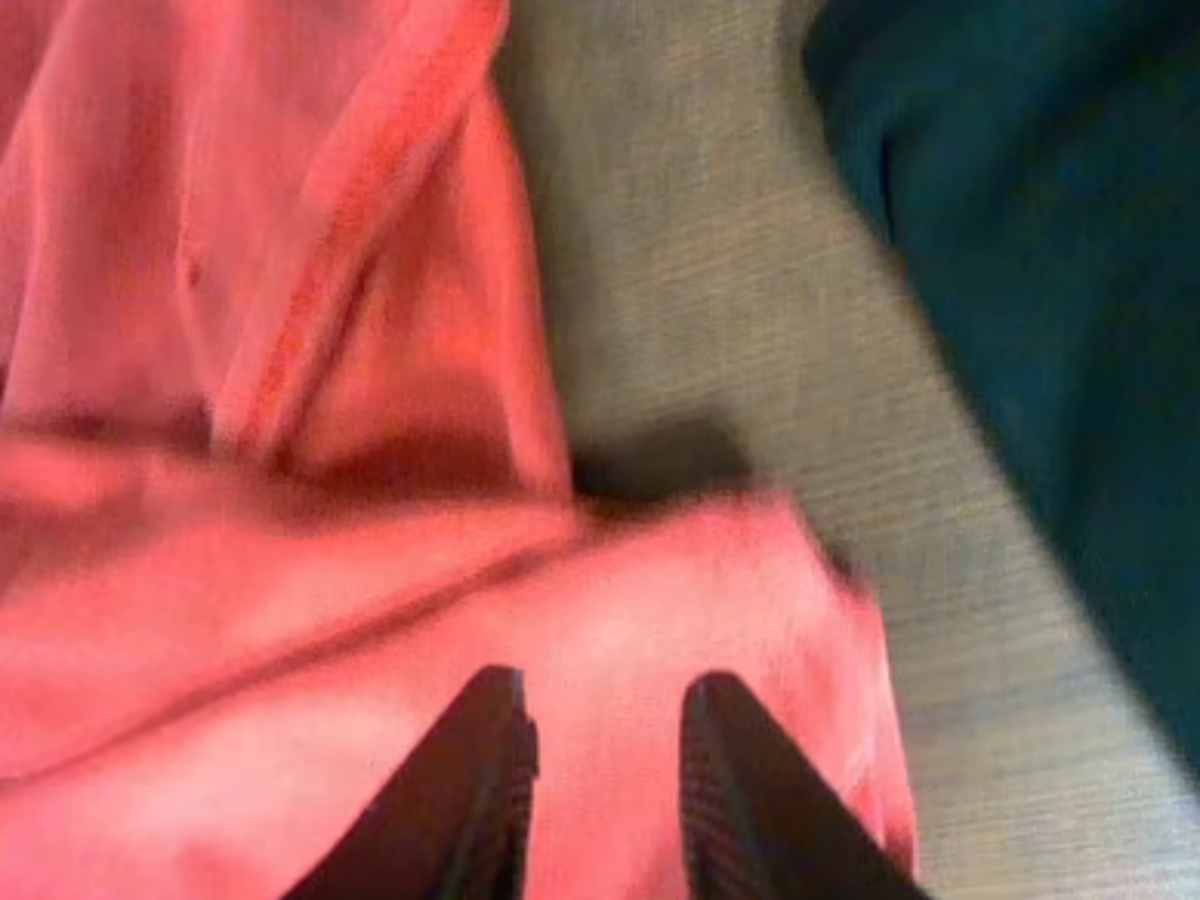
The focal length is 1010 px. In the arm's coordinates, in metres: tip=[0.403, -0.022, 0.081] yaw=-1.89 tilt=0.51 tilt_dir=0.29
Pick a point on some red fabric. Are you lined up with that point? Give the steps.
Red fabric: pixel (106, 519)
Spot straight below the gripper: (743, 555)
Gap right in the picture: about -0.121 m
Gap up in the picture: about 0.001 m
Picture right, in the arm's axes = (cos(yaw), sin(yaw)) = (cos(-1.89), sin(-1.89)) = (-0.314, -0.949)
Picture up, in the arm's axes = (-sin(yaw), cos(yaw)) = (0.949, -0.314)
Move = gap right * picture right + gap up * picture up = -0.121 * (-0.314, -0.949) + 0.001 * (0.949, -0.314) = (0.039, 0.115) m
Goal = tip + move = (0.403, -0.022) + (0.039, 0.115) = (0.442, 0.093) m
Distance to move = sqrt(0.039^2 + 0.115^2) = 0.121 m
Lined up (within 0.02 m)? 0.121 >= 0.02, so no
